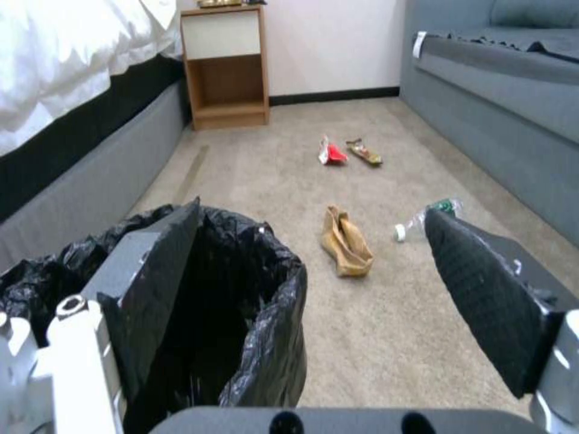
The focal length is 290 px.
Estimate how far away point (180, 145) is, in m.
1.421
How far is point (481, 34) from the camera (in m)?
1.099
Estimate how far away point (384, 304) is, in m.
0.613
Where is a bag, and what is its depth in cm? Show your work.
Pixel: (342, 239)
Endpoints: (327, 251), (360, 233)
Size in pixels = √((360 - 327)² + (251 - 233)²) = 38 px
Physical size ≈ 9.1 cm
Depth = focal length · physical size / size in pixels = 290 · 9.1 / 38 = 69.4 cm
